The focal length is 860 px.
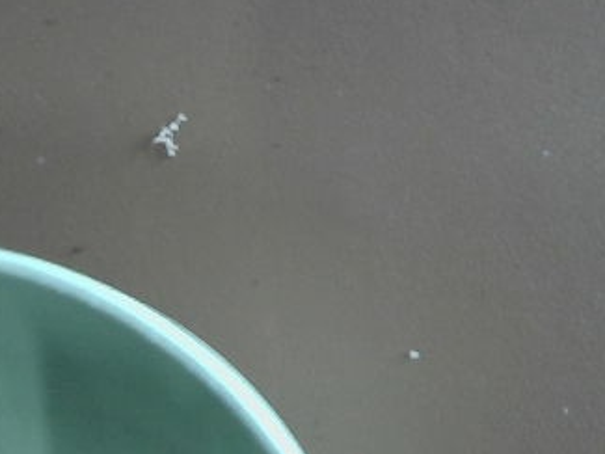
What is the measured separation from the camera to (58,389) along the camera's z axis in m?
0.161

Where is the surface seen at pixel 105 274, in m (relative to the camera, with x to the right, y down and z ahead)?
(-0.040, 0.009, 0.177)

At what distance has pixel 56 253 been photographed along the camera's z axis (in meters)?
0.179

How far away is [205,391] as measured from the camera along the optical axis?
132mm

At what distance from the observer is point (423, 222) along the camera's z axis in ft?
0.553

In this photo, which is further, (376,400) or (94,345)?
(376,400)

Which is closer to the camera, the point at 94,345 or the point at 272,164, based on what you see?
the point at 94,345

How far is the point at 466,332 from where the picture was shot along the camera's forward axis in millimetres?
168

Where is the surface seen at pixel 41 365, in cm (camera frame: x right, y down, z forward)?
(-4.6, 2.4, 15.7)

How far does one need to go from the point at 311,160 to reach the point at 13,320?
6.3 centimetres

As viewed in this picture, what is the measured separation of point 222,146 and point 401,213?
38mm

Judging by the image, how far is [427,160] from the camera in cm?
16.8

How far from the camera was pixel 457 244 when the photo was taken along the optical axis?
168mm

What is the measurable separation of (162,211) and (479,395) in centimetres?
7.2

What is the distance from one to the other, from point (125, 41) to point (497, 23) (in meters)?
0.075

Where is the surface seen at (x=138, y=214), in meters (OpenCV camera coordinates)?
(-0.033, -0.003, 0.176)

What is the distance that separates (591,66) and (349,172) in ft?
0.169

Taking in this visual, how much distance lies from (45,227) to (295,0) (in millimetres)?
69

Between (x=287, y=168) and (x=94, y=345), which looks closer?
(x=94, y=345)

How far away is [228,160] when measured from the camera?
0.570 ft

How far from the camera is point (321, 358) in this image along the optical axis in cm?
17.1
